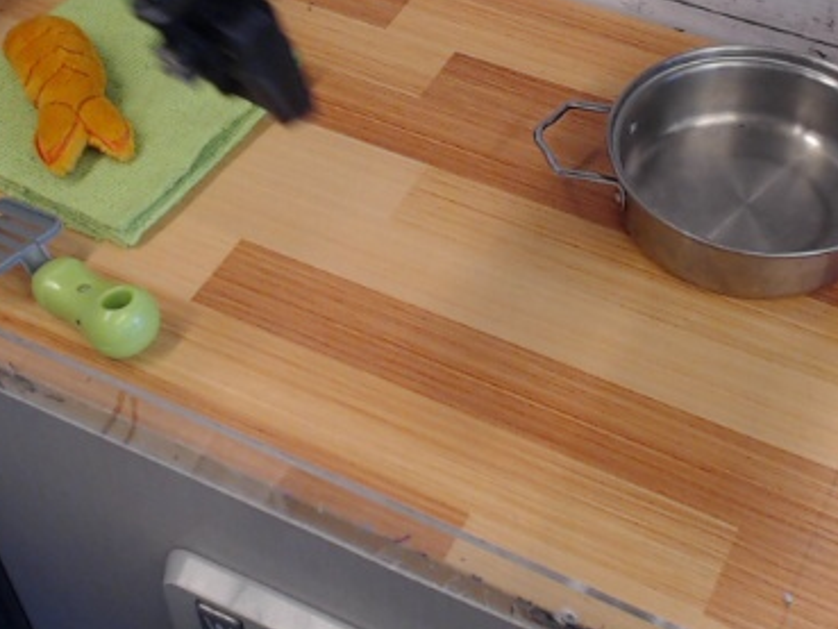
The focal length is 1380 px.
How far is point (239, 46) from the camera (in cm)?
32.7
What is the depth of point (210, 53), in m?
0.332
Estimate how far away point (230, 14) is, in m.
0.325
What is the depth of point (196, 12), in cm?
32.5
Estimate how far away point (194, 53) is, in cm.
32.6
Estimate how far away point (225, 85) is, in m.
0.369
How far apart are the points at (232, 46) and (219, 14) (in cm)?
0.9
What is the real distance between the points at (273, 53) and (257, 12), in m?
0.015
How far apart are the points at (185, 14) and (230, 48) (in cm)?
1.3
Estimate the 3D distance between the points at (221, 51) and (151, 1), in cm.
2.8
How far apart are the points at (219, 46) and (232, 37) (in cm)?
1.0
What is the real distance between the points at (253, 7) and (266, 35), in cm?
0.9
